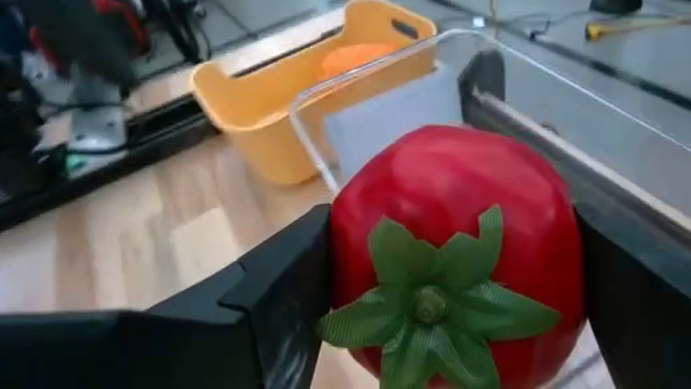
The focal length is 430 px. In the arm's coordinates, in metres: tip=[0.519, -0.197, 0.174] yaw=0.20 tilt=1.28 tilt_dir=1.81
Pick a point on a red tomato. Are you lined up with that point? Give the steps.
Red tomato: pixel (452, 171)
Going straight down, the gripper lands at: (452, 225)
Offset right in the picture ≈ 0.002 m
Offset up in the picture ≈ -0.005 m (measured in the arm's xy plane; from this camera angle, the point appears above the landing spot)
Picture right, in the arm's axes = (cos(yaw), sin(yaw)) = (cos(0.20), sin(0.20)) = (0.980, 0.199)
Picture up, in the arm's axes = (-sin(yaw), cos(yaw)) = (-0.199, 0.980)
Move = offset right × picture right + offset up × picture up = 0.002 × (0.980, 0.199) + (-0.005) × (-0.199, 0.980) = (0.003, -0.005) m
New position = tip + move = (0.519, -0.197) + (0.003, -0.005) = (0.522, -0.202) m
Distance to move = √(0.003² + (-0.005)²) = 0.006 m
Lined up (within 0.02 m)? 0.006 < 0.02, so yes
